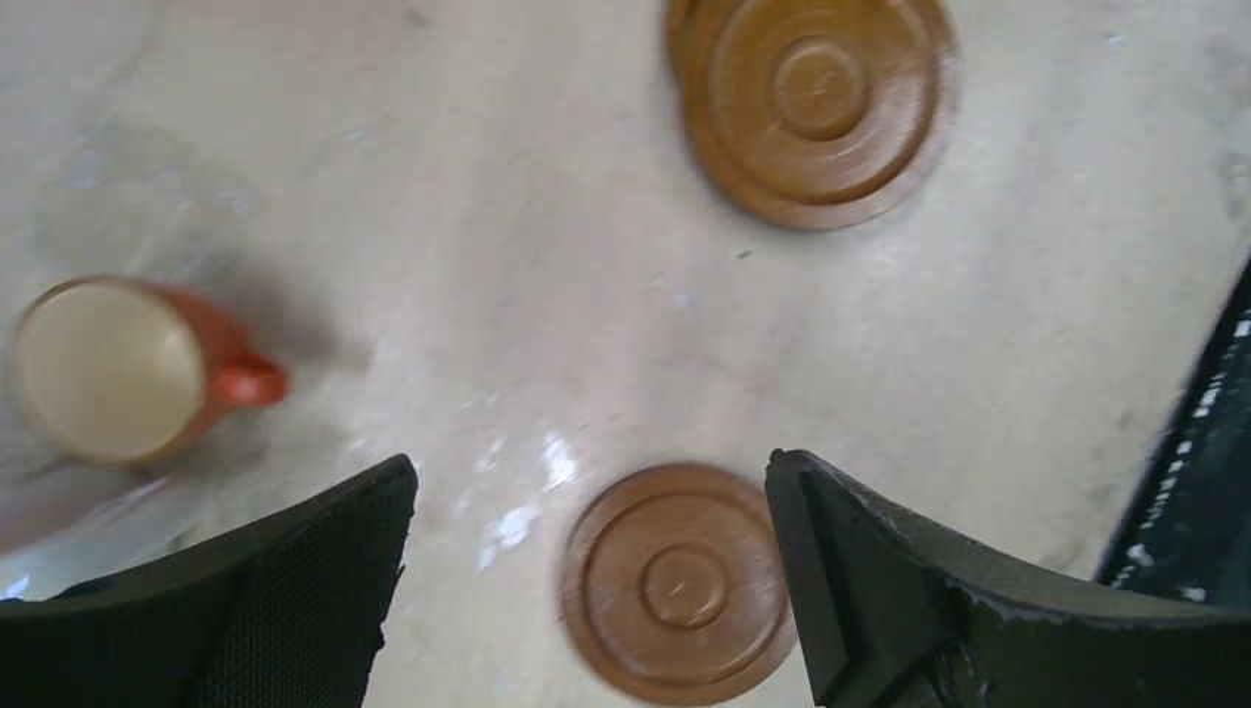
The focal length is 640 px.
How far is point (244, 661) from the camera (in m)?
0.083
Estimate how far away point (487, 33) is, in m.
0.256
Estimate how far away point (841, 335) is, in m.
0.274
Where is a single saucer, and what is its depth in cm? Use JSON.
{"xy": [680, 586], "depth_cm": 27.7}
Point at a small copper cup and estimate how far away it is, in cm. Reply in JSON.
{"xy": [115, 370], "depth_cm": 21.6}
